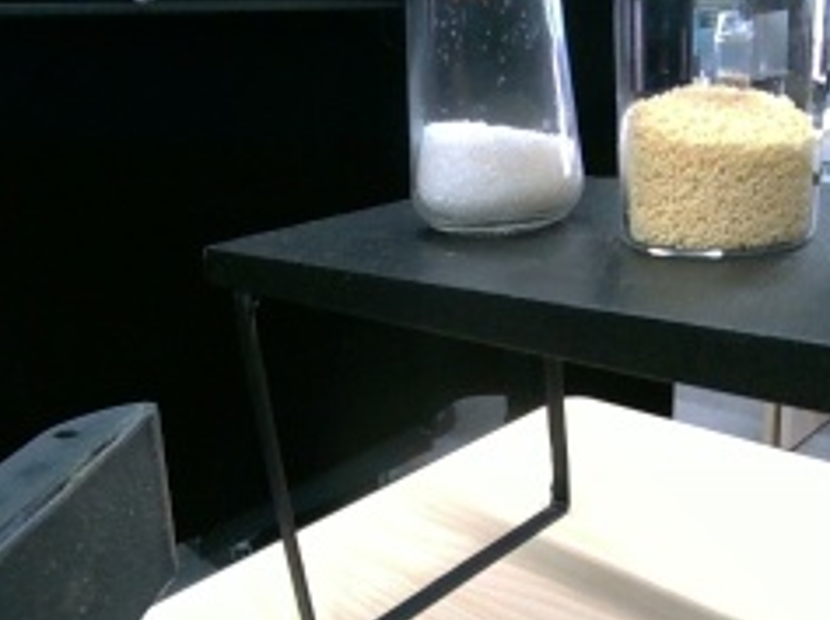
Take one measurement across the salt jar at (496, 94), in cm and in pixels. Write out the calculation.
Physical size ≈ 5.7 cm
Endpoints: (411, 97), (569, 92)
Size in pixels = √((569 − 411)² + (97 − 92)²) = 158 px
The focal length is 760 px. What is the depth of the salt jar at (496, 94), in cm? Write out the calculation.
Depth = focal length × physical size ÷ size in pixels = 760 × 5.7 ÷ 158 = 27.4 cm
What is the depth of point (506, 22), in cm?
26.0
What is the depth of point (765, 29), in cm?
20.2
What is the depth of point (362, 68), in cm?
139.7
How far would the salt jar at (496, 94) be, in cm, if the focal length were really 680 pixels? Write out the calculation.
Depth = focal length × physical size ÷ size in pixels = 680 × 5.7 ÷ 158 = 24.5 cm
